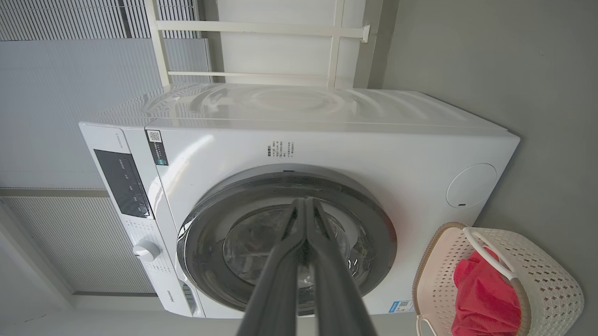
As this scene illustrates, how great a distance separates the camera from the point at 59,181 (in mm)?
1227

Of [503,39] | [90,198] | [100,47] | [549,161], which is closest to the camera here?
[549,161]

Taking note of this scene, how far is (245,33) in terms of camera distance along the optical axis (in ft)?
3.220

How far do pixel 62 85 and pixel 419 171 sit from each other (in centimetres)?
147.1

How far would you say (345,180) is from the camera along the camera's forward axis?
0.390 m

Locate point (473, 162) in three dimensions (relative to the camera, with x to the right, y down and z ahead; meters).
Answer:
(0.326, -0.012, 0.415)

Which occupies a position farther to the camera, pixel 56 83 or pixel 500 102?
pixel 56 83

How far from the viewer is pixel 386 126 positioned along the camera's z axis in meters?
0.394

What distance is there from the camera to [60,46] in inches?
36.36

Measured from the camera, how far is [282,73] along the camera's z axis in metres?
1.069

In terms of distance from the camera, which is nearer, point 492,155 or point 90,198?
point 492,155

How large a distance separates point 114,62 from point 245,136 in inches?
39.72

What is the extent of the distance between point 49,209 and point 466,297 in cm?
199.5

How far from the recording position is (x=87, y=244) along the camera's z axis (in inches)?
56.84

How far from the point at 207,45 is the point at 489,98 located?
101.0 cm

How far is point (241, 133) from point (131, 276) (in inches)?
71.87

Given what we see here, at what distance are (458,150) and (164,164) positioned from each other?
0.515 metres

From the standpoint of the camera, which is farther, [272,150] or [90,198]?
[90,198]

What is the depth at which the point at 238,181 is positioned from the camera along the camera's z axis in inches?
14.59

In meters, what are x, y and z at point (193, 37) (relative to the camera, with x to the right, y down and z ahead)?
(-0.436, -0.557, 0.945)

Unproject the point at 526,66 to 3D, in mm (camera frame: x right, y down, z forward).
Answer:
(419, -189, 394)

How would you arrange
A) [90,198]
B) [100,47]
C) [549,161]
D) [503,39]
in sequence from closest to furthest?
[549,161], [503,39], [100,47], [90,198]

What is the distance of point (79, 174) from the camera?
47.83 inches
